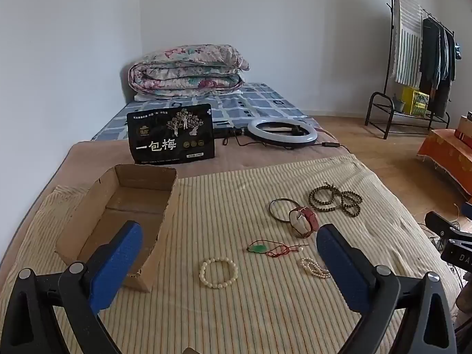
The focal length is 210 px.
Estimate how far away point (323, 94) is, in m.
1.847
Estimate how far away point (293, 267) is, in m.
0.304
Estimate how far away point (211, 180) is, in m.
0.504
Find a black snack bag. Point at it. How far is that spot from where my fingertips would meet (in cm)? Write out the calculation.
Where the fingertips would meet: at (226, 218), depth ≈ 13.1 cm
Black snack bag: at (172, 134), depth ≈ 55.9 cm
Forward = object depth − fingertip depth = 55.9 − 13.1 = 42.8 cm
Right of the fingertips ≈ -15.0 cm
Down from the fingertips ≈ -11.3 cm
Straight-line distance = √(forward² + right² + down²) = √(42.8² + (-15.0)² + (-11.3)²) = 46.7 cm
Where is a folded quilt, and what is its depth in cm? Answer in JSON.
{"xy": [189, 71], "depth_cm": 118.7}
